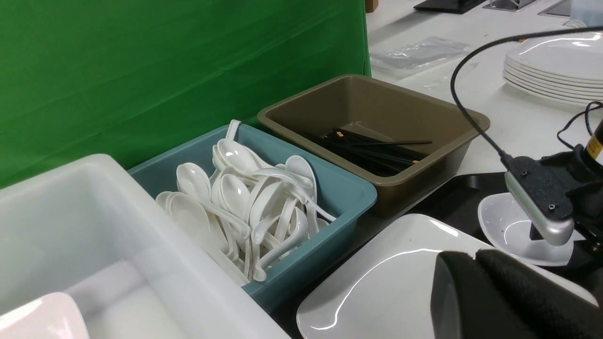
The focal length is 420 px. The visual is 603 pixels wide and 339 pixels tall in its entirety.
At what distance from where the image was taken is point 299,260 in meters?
0.42

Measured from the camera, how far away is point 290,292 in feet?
1.53

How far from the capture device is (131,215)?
17.64 inches

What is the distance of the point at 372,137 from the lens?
763 millimetres

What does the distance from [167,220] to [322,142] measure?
0.38 metres

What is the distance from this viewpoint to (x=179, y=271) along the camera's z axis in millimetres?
380

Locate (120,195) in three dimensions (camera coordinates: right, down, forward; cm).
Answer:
(-19.5, 2.2, 45.8)

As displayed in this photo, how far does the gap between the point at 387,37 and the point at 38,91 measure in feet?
3.24

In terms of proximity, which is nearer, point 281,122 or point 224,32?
point 224,32

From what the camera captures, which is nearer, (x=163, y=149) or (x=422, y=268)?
(x=422, y=268)

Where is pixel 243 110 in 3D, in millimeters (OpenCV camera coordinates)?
(-98, -106, 696)

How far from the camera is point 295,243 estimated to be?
1.523ft

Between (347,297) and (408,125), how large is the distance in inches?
13.82

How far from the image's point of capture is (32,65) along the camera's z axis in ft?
1.56

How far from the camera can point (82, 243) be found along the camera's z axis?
0.53 metres

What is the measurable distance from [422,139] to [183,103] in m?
0.38

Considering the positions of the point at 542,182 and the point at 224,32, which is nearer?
the point at 542,182
